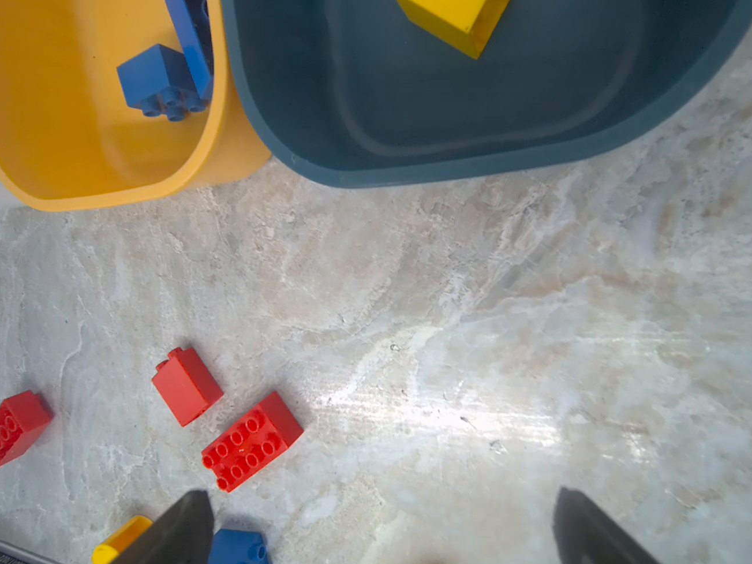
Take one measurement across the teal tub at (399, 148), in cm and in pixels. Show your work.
Physical size ≈ 15.2 cm
Edge pixels: (231, 66), (720, 66)
Size in the image = 720 - 231 = 489 px
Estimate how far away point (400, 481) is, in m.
0.233
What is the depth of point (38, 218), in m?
0.297
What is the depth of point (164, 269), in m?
0.264
